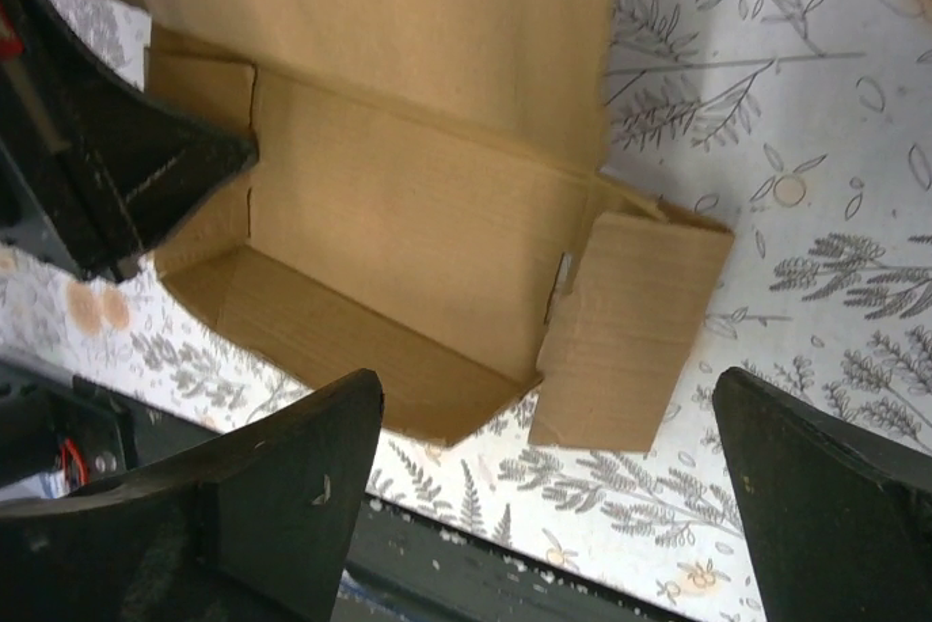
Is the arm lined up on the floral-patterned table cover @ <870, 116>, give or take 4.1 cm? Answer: No
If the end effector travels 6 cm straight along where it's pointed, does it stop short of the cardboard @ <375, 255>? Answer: Yes
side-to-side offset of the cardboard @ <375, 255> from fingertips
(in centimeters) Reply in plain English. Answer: It's 7.8 cm left.
